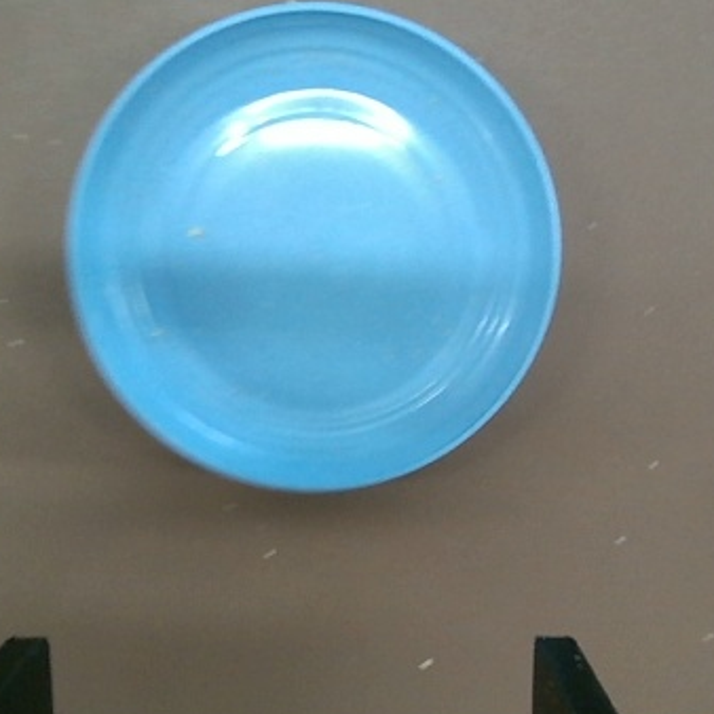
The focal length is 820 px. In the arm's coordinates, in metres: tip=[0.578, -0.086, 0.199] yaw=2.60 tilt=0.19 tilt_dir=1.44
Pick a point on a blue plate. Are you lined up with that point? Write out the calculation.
Blue plate: at (313, 220)
Spot straight below the gripper: (286, 367)
Offset right in the picture ≈ 0.014 m
Offset up in the picture ≈ 0.063 m
Picture right, in the arm's axes = (cos(yaw), sin(yaw)) = (cos(2.60), sin(2.60)) = (-0.857, 0.516)
Picture up, in the arm's axes = (-sin(yaw), cos(yaw)) = (-0.516, -0.857)
Move = offset right · picture right + offset up · picture up = 0.014 · (-0.857, 0.516) + 0.063 · (-0.516, -0.857) = (-0.045, -0.047) m
Goal = tip + move = (0.578, -0.086) + (-0.045, -0.047) = (0.533, -0.133) m
Length of the move = √((-0.045)² + (-0.047)²) = 0.065 m
Lined up (within 0.02 m)? 0.065 ≥ 0.02, so no
